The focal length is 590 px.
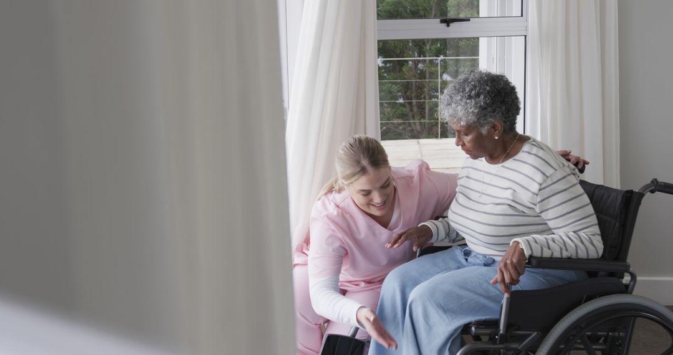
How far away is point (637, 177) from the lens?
2.81 meters

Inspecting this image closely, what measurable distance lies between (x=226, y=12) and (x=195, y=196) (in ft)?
0.72

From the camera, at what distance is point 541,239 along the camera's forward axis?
1.55 metres

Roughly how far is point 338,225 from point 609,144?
146cm

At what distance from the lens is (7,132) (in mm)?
653

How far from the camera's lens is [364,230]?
6.26 ft

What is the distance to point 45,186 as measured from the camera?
2.20ft

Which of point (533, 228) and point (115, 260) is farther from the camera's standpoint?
point (533, 228)

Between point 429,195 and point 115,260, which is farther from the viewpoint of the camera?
point 429,195

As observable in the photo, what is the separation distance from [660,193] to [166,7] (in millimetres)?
2742

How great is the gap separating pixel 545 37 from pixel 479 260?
1290 mm

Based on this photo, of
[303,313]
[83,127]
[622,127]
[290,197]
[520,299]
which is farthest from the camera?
[622,127]

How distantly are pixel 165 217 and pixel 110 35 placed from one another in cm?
21

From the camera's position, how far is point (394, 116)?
2885mm

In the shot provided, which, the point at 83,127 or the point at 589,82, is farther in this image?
the point at 589,82

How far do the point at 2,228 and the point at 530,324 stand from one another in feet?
4.18

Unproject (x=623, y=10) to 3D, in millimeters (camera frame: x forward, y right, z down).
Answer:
(2707, 1314, -763)

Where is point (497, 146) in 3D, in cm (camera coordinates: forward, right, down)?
(178, 49, -9)

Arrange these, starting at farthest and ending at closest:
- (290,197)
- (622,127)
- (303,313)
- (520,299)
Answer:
(622,127), (290,197), (303,313), (520,299)

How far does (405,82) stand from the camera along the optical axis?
285 cm

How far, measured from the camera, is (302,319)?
6.35ft

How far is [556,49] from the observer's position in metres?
2.58

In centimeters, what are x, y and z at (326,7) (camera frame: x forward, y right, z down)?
(230, -4, -66)
